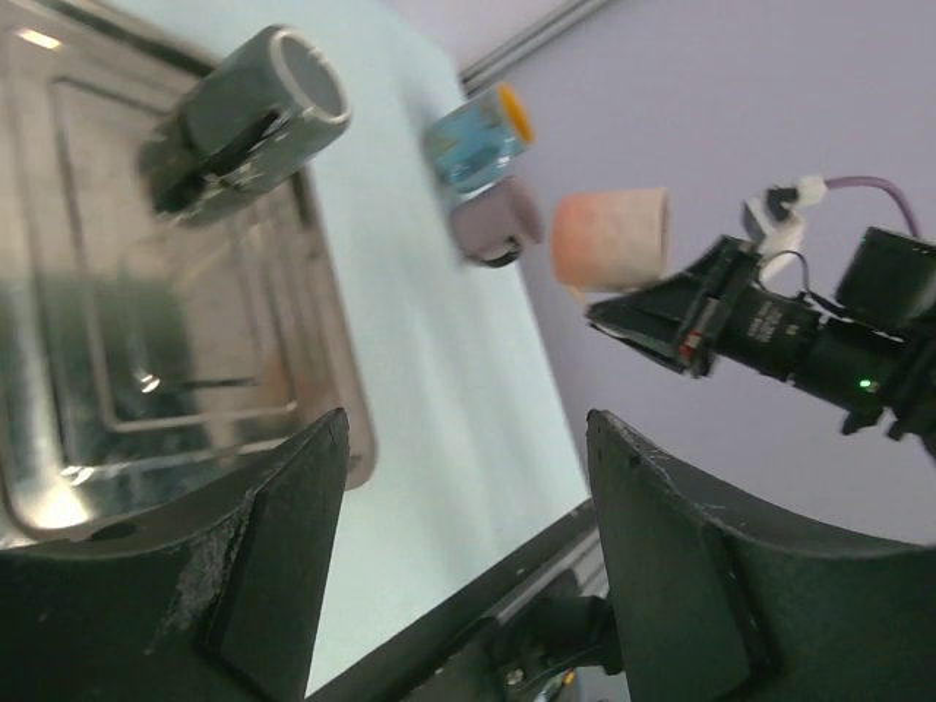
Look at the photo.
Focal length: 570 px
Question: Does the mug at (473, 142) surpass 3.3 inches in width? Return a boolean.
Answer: true

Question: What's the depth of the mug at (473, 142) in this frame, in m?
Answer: 0.668 meters

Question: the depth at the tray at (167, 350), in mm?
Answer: 339 millimeters

